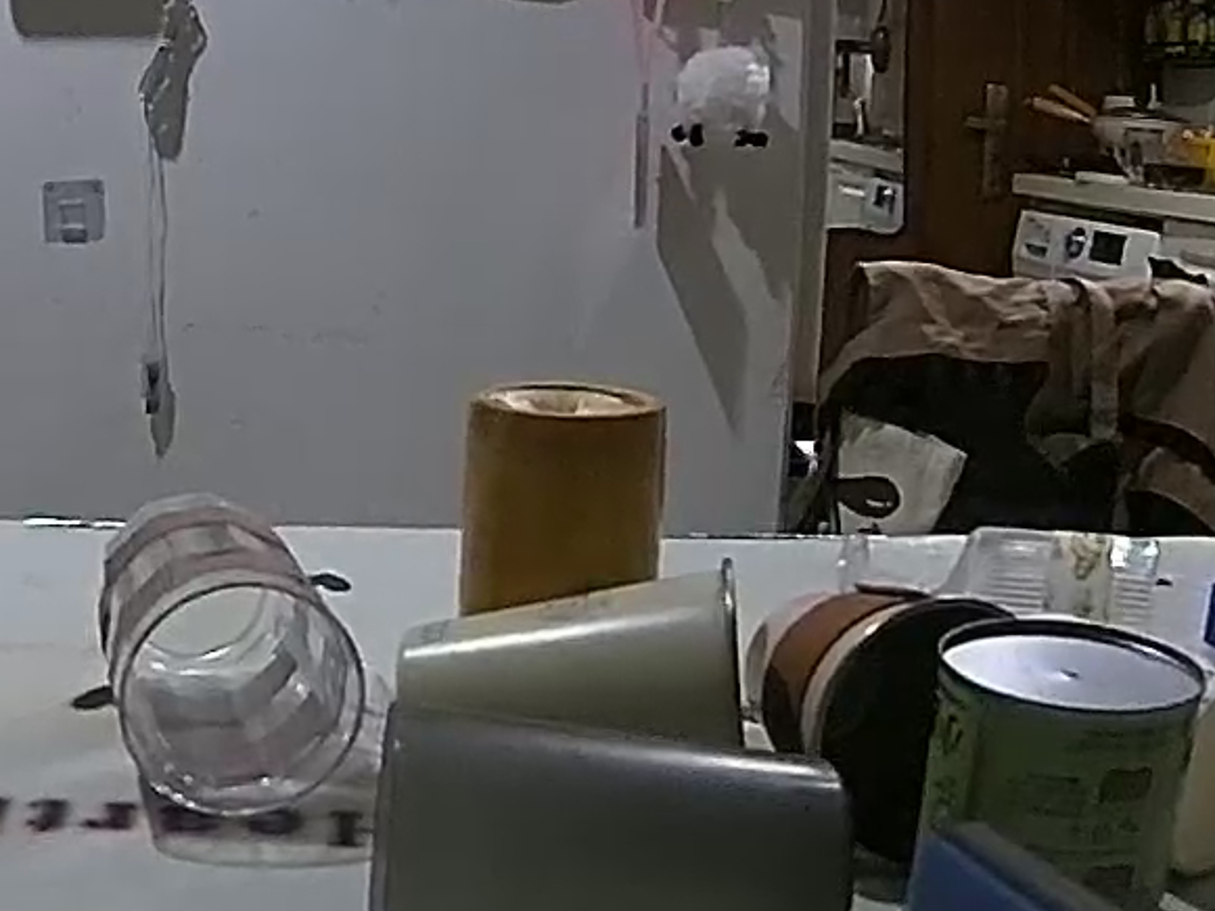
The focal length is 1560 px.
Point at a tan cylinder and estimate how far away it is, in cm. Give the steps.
Pixel: (567, 460)
Edge pixels: (463, 496), (661, 504)
Apparent span = √((661 − 463)² + (504 − 496)²) = 198 px
Real span ≈ 6.7 cm
Depth = focal length × real span ÷ apparent span = 1560 × 6.7 ÷ 198 = 52.8 cm
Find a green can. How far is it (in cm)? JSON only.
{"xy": [1067, 723], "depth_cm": 35.0}
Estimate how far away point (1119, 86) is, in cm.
340.6
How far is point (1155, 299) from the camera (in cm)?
137.0
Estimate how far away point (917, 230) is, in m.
3.476
